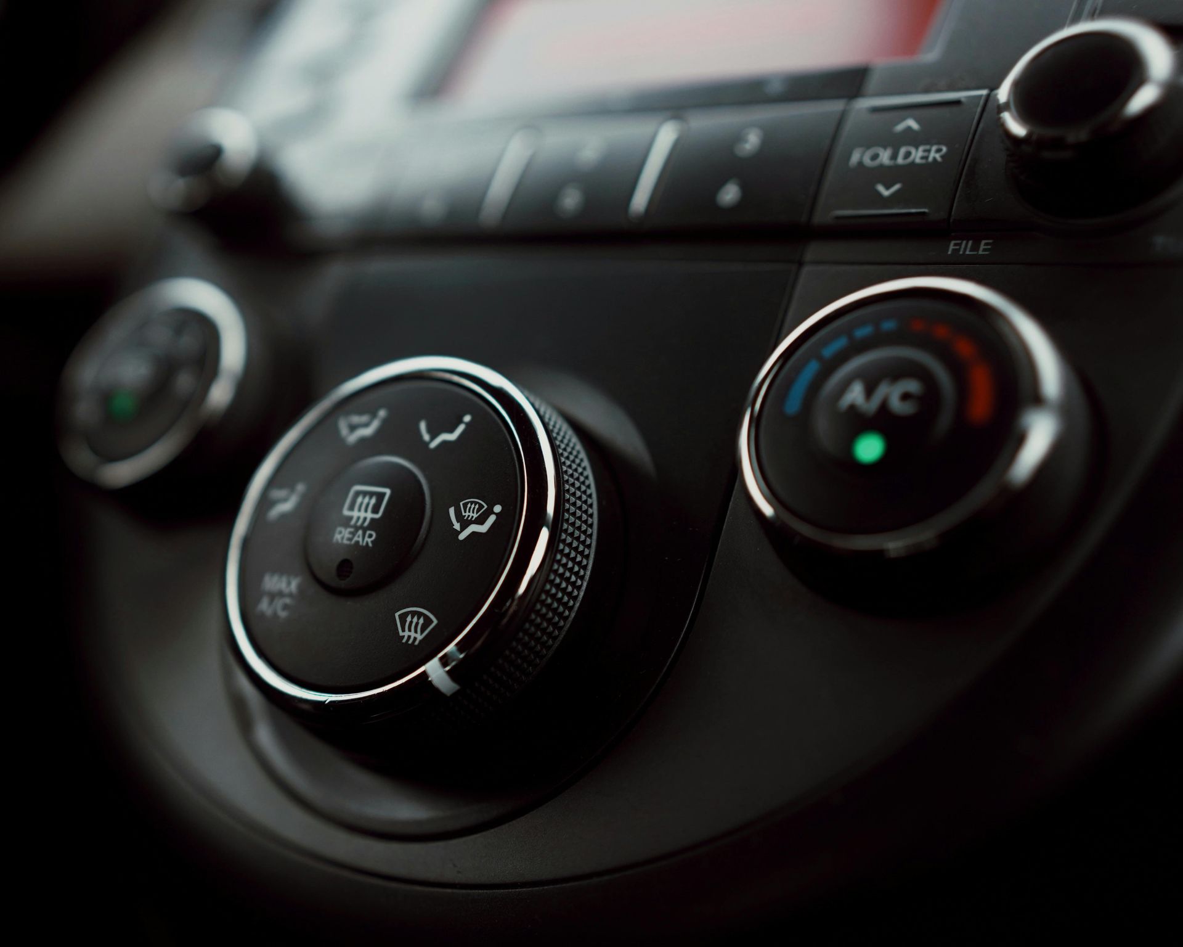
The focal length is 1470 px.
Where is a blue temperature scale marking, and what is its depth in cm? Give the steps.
Position in the image: (827, 353)
Edge pixels: (784, 401), (892, 319)
Size in the image = √((892 − 784)² + (401 − 319)²) = 136 px
True size ≈ 1.9 cm
Distance = focal length × true size / size in the image = 1470 × 1.9 / 136 = 20.5 cm
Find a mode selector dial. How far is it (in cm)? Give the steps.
Position in the image: (411, 546)
Edge pixels: (254, 680), (560, 418)
Size in the image = √((560 − 254)² + (680 − 418)²) = 403 px
True size ≈ 6.1 cm
Distance = focal length × true size / size in the image = 1470 × 6.1 / 403 = 22.3 cm
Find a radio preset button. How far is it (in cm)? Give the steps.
Position in the image: (744, 168)
Edge pixels: (645, 216), (837, 126)
Size in the image = √((837 − 645)² + (216 − 126)²) = 212 px
True size ≈ 3.6 cm
Distance = focal length × true size / size in the image = 1470 × 3.6 / 212 = 25.0 cm
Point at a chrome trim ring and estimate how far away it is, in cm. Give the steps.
Position in the image: (506, 584)
Edge pixels: (308, 711), (524, 396)
Size in the image = √((524 − 308)² + (711 − 396)²) = 382 px
True size ≈ 5.6 cm
Distance = focal length × true size / size in the image = 1470 × 5.6 / 382 = 21.5 cm
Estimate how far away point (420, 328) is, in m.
0.280
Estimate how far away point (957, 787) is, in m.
0.195
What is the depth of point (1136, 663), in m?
0.191
